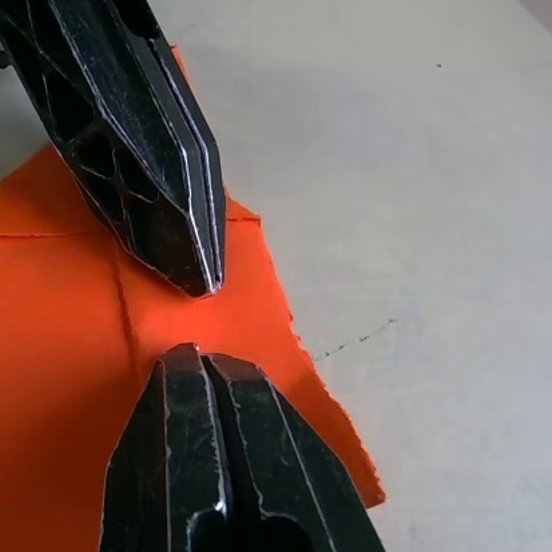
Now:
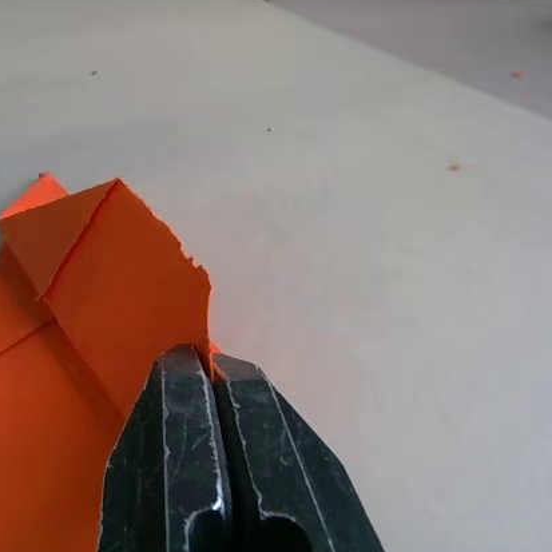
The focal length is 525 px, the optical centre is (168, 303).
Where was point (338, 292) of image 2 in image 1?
[530, 355]
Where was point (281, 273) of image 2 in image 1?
[476, 312]
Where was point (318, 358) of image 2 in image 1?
[518, 430]
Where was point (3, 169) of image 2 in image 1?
hidden
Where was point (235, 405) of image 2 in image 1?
on the gripper
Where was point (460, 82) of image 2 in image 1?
out of view
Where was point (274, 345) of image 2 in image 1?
[477, 400]
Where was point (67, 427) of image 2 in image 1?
hidden
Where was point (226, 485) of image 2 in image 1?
on the gripper
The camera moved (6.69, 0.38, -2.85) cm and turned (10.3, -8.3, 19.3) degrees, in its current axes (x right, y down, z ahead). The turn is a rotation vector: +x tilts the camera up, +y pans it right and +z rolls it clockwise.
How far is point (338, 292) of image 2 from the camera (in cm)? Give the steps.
Match in image 1: (530, 355)
Lens distortion: too large to triangulate
Estimated depth ≈ 14.5 cm
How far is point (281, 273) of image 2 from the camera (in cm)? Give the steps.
Match in image 1: (476, 312)
Lens distortion: small
Corrected for the turn = (476, 312) rotated by (-10.3, 8.3, -19.3) degrees = (588, 284)
Parallax in x = 588 - 281 = 307 px
Pixels from centre = 588 - 168 = 420 px
Depth = (focal length · move right - pixels from centre · move ahead) / parallax = (525 · 6.69 - 420 · (-2.85)) / 307 = (3512.25 - (-1197)) / 307 = 4709.25 / 307 = 15.3 cm
